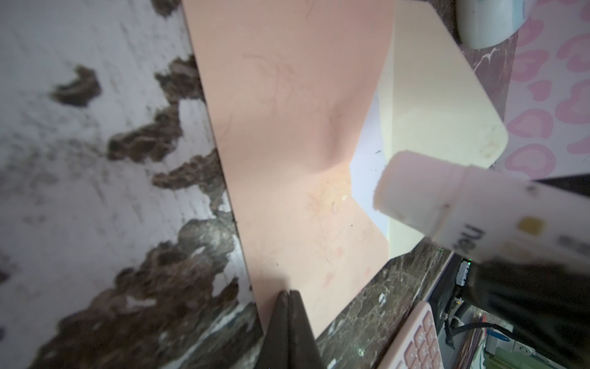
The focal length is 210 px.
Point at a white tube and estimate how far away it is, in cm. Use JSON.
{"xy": [490, 216], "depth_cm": 5.2}
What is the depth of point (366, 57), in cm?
10.1
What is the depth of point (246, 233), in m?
0.079
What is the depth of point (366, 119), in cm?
10.9
